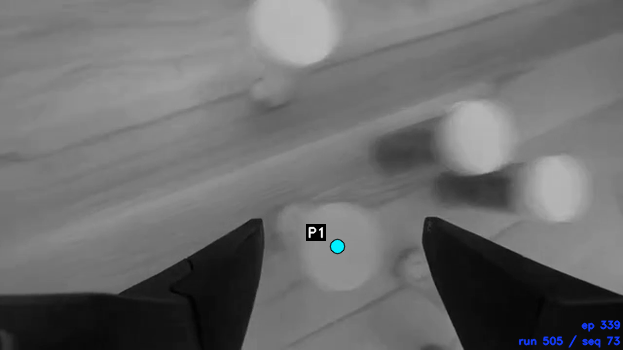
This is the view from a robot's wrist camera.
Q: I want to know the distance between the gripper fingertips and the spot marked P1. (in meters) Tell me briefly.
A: 0.017m in a straight line.
